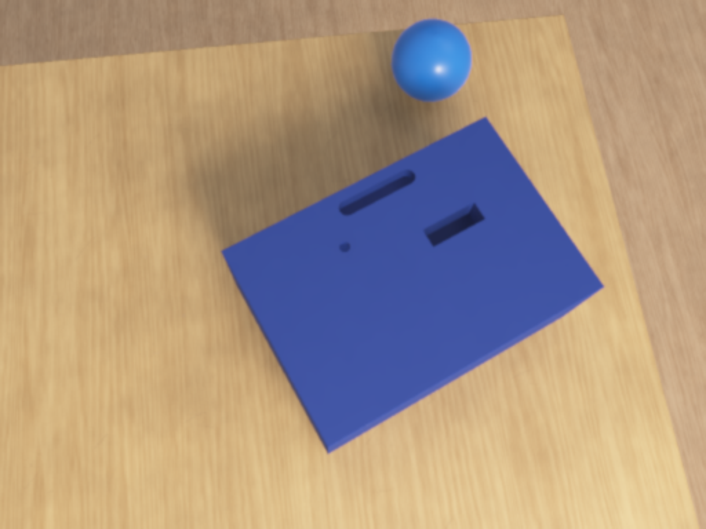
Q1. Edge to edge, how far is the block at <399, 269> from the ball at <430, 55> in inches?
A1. Approx. 1.8 in

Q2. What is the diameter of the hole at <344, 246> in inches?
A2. Approx. 0.3 in

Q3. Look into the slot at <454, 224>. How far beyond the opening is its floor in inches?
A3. Approx. 0.7 in

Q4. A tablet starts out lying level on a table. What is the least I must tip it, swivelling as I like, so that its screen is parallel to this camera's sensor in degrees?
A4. Approx. 18°

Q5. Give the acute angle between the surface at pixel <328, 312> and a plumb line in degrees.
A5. Approx. 90°

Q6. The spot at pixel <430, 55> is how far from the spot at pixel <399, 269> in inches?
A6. Approx. 6.3 in

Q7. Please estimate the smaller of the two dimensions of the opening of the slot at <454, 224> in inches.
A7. Approx. 0.5 in

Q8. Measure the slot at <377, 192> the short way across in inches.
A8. Approx. 0.4 in

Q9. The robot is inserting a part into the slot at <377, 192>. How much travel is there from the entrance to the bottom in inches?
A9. Approx. 0.4 in

